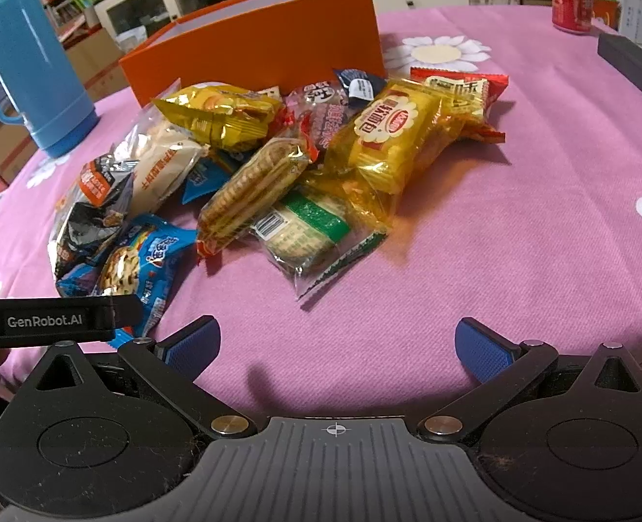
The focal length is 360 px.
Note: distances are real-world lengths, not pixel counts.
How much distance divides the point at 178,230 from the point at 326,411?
0.158m

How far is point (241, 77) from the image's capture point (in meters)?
0.344

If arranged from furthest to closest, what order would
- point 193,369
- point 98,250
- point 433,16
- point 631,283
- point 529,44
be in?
point 433,16 > point 529,44 > point 98,250 > point 631,283 > point 193,369

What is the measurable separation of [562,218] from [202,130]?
248mm

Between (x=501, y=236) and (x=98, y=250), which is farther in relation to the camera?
(x=98, y=250)

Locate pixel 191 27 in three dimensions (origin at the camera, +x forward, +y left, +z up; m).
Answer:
(0.434, 0.199, 0.341)

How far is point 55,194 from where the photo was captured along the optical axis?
15.35 inches

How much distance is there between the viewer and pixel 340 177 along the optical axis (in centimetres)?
21.0

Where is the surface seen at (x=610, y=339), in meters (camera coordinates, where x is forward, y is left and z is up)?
(0.137, -0.144, -0.043)

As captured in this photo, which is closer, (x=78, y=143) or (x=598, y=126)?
(x=598, y=126)

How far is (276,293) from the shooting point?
20.7cm

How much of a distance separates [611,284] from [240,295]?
215 millimetres

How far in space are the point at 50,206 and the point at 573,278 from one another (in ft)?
1.762

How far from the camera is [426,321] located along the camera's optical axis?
0.174m

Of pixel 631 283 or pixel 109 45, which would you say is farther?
pixel 109 45

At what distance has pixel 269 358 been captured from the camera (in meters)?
0.183

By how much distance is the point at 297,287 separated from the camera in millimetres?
204

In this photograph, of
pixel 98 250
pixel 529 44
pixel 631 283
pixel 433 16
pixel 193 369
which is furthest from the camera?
pixel 433 16

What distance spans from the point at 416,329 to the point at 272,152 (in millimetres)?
127

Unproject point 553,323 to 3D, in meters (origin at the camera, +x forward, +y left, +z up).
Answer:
(0.153, -0.115, -0.033)

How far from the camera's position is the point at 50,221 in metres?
0.347

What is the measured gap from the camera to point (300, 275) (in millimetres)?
197

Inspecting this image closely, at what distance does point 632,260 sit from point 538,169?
95 millimetres
